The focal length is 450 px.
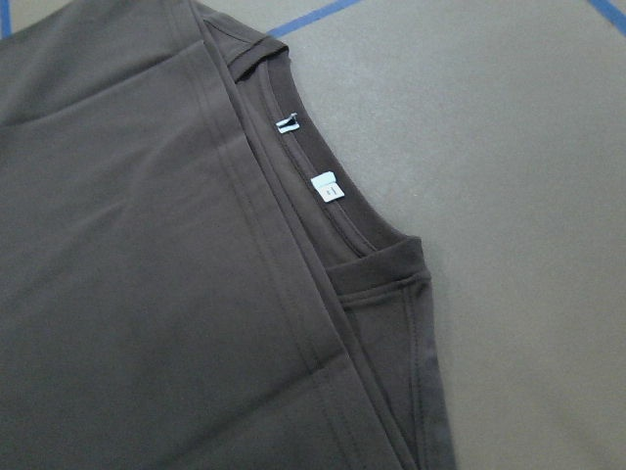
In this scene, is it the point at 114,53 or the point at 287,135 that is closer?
the point at 287,135

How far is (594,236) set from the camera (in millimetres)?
220

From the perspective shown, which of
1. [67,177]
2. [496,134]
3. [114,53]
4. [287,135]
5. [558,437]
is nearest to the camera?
[558,437]

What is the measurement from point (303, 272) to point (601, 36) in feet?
0.746

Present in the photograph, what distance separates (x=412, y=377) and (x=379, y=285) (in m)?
0.047

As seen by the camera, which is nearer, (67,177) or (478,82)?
(478,82)

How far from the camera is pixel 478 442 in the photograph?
19.2 cm

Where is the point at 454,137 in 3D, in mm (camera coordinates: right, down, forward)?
(80, -55, 260)

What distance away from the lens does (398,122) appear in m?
0.271

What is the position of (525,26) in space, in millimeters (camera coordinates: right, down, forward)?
(133, -130, 284)

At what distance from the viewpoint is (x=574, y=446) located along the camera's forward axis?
0.185 metres

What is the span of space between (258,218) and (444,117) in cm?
12.5

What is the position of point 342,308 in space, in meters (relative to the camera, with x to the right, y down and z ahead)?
(0.014, 0.038, 0.228)

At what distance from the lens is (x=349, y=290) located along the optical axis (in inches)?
9.12

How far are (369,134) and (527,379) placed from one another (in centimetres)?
15.6

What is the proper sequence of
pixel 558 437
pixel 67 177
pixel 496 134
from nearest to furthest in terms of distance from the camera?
pixel 558 437
pixel 496 134
pixel 67 177

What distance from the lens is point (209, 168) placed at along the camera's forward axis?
0.925 feet

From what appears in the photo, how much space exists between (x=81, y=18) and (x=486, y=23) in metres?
0.322

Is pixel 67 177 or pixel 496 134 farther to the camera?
pixel 67 177

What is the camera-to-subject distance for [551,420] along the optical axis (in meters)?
0.191

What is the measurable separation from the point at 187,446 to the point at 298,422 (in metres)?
0.054

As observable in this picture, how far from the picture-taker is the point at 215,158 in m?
0.285

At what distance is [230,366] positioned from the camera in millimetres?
226
